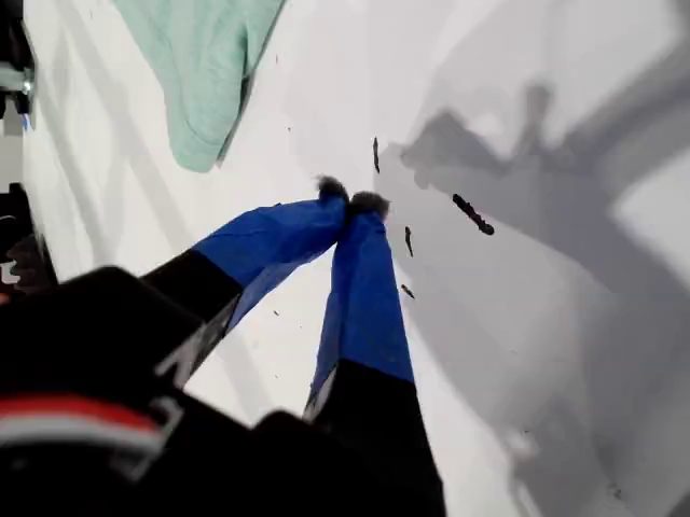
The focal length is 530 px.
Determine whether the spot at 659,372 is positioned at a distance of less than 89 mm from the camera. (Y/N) N
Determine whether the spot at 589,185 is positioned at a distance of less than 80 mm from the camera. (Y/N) N
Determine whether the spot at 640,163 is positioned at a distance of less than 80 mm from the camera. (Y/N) N
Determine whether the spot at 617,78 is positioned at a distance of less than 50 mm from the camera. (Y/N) N
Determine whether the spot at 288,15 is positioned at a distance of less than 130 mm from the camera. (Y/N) N
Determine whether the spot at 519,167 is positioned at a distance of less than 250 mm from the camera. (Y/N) Y
